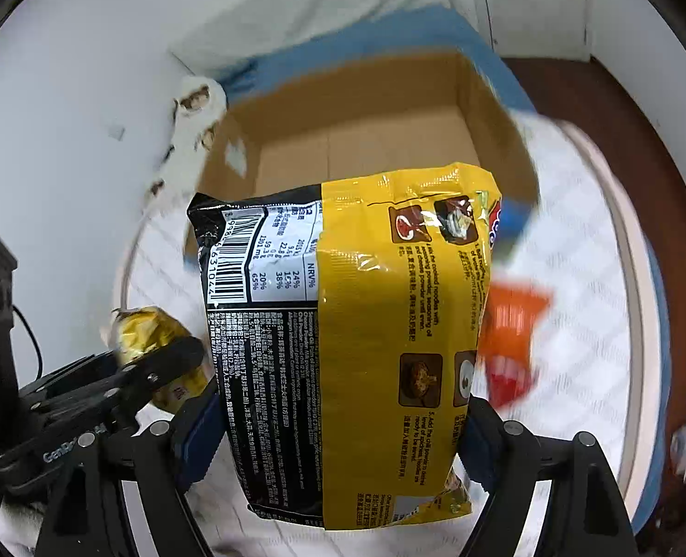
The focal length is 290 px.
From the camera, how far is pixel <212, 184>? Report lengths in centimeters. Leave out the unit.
33.4

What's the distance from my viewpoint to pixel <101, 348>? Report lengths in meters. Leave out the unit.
0.757

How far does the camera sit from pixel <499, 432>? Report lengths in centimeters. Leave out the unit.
6.8

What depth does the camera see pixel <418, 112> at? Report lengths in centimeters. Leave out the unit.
35.2

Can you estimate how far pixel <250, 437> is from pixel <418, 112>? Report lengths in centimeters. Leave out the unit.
42.2

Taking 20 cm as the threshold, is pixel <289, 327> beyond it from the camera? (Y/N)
N

